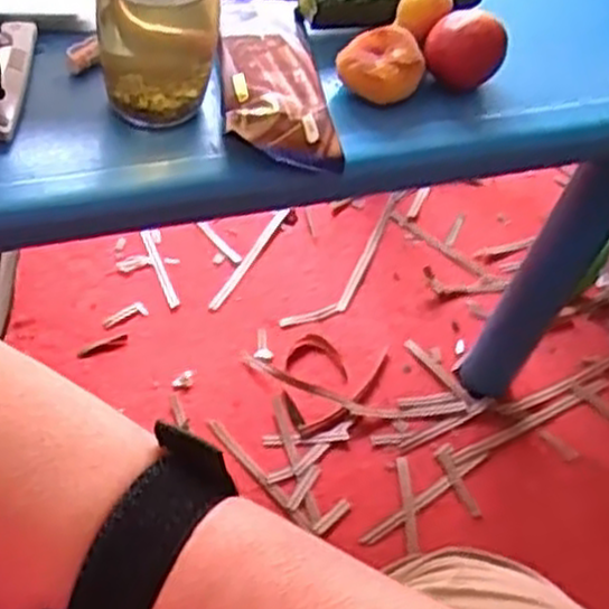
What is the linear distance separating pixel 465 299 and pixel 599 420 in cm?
21.0

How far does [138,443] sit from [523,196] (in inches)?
44.11

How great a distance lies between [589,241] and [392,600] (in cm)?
72.8

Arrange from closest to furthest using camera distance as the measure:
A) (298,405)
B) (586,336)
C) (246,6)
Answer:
(246,6) < (298,405) < (586,336)

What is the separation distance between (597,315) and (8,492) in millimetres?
1069

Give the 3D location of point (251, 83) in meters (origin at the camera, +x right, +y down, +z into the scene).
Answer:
(-0.037, -0.149, 0.590)

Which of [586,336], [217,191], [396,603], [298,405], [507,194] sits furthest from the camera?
[507,194]

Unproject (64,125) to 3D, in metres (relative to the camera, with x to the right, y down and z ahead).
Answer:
(-0.161, -0.120, 0.568)

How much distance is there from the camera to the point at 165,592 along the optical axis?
0.225 metres

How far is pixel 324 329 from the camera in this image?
1114mm

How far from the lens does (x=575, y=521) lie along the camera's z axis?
101.9cm

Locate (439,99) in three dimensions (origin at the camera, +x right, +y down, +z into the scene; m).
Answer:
(0.093, -0.146, 0.642)

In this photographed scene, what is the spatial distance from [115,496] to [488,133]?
45.4 centimetres

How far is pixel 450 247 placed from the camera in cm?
122.7

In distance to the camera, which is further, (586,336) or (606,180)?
(586,336)

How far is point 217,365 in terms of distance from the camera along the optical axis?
1.061 meters

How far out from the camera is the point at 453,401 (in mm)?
1078

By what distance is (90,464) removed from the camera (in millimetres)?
237

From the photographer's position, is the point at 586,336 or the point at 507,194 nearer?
the point at 586,336

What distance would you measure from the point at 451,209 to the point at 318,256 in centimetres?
21.4

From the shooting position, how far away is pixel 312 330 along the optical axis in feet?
3.645

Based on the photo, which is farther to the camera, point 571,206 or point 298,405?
point 298,405

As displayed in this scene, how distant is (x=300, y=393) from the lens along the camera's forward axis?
1.044 meters
